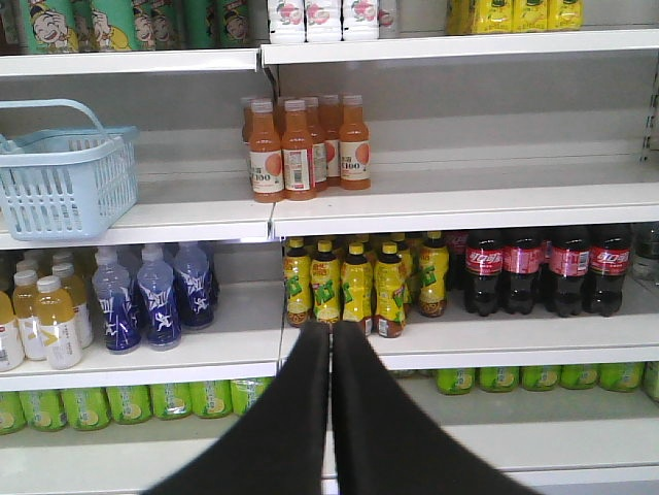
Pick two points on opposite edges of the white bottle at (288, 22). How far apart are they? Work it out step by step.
Actual span ≈ 5.1 cm
Opposite edges: (270, 22), (303, 22)
Apparent span = 303 - 270 = 33 px
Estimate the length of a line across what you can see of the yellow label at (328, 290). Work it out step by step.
Actual span ≈ 4.8 cm
Opposite edges: (313, 291), (339, 290)
Apparent span = sqrt((339 - 313)^2 + (291 - 290)^2) = 26 px
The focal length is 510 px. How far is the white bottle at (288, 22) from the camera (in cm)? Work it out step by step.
Distance = focal length * actual span / apparent span = 510 * 5.1 / 33 = 78.8 cm
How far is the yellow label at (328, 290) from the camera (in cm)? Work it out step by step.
Distance = focal length * actual span / apparent span = 510 * 4.8 / 26 = 94.2 cm
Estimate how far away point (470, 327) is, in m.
1.111
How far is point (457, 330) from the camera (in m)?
1.104
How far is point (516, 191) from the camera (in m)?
1.036
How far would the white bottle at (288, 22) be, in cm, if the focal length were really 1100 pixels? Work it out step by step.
Distance = focal length * actual span / apparent span = 1100 * 5.1 / 33 = 170.0 cm
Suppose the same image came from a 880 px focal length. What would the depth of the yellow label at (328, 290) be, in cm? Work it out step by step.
Distance = focal length * actual span / apparent span = 880 * 4.8 / 26 = 162.5 cm
